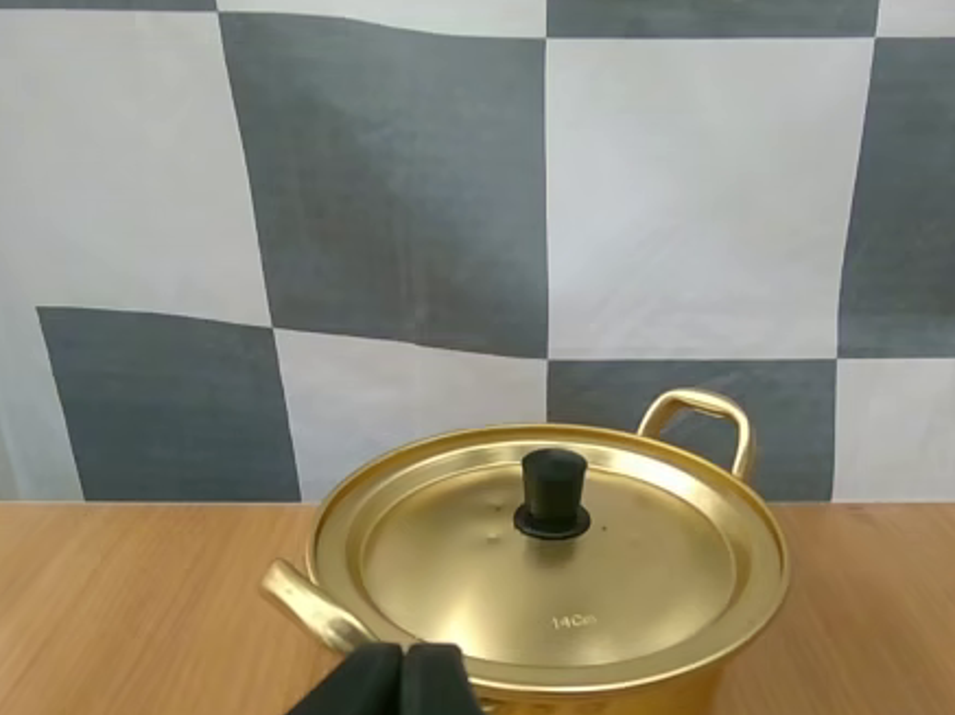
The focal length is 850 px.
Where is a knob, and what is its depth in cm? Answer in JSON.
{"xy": [549, 490], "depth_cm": 29.3}
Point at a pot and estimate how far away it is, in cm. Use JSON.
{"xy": [549, 694], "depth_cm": 23.7}
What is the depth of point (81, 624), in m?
0.375
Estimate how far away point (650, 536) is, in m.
0.307
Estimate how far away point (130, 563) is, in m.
0.417
